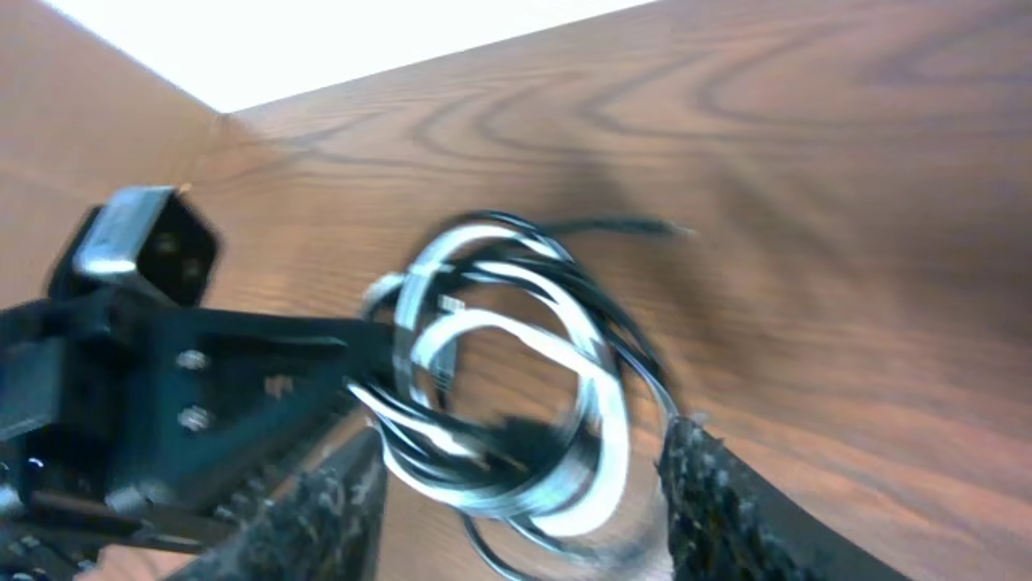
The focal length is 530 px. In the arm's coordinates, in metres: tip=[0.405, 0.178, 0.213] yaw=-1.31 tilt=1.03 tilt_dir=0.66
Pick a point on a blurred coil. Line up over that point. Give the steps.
Blurred coil: at (502, 380)
Where the gripper would land: (751, 533)
Gap right in the image: about -0.147 m
Gap up in the image: about 0.102 m
Image right, in the arm's axes = (cos(yaw), sin(yaw)) = (cos(-1.31), sin(-1.31)) = (0.258, -0.966)
Image up, in the arm's axes = (-sin(yaw), cos(yaw)) = (0.966, 0.258)
Move = gap right * image right + gap up * image up = -0.147 * (0.258, -0.966) + 0.102 * (0.966, 0.258) = (0.061, 0.168) m
Goal = tip + move = (0.405, 0.178) + (0.061, 0.168) = (0.466, 0.346) m
Length of the move = sqrt(0.061^2 + 0.168^2) = 0.179 m
Already lined up (within 0.02 m)? 0.179 >= 0.02, so no
